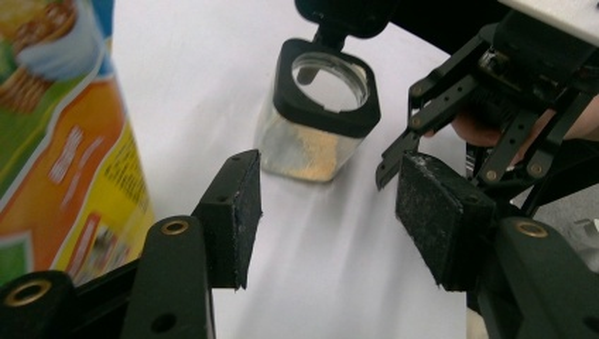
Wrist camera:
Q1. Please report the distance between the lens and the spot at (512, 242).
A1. 2.4 inches.

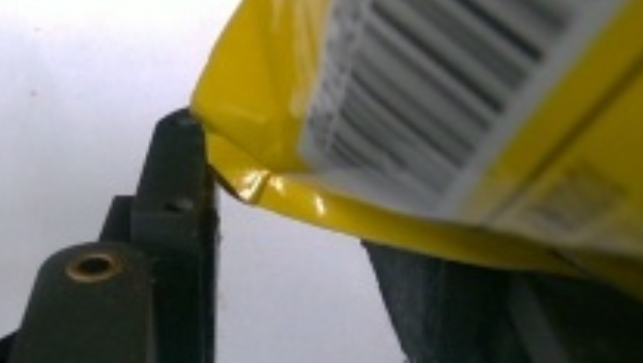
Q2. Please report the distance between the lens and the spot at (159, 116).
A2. 10.4 inches.

